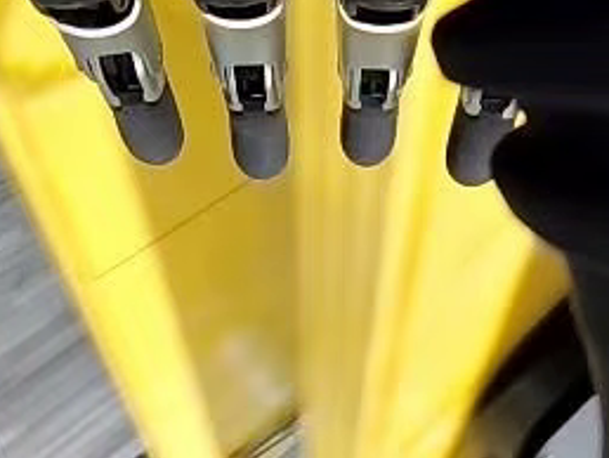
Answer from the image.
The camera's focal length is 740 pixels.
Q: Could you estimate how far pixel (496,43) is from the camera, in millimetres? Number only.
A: 63
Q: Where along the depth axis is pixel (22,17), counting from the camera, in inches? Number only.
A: 23.3
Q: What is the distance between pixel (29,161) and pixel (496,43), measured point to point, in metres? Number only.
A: 0.656
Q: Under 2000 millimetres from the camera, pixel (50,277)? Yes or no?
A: yes
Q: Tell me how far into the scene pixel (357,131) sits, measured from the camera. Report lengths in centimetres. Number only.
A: 17.5
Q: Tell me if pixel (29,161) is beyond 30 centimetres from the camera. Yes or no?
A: yes
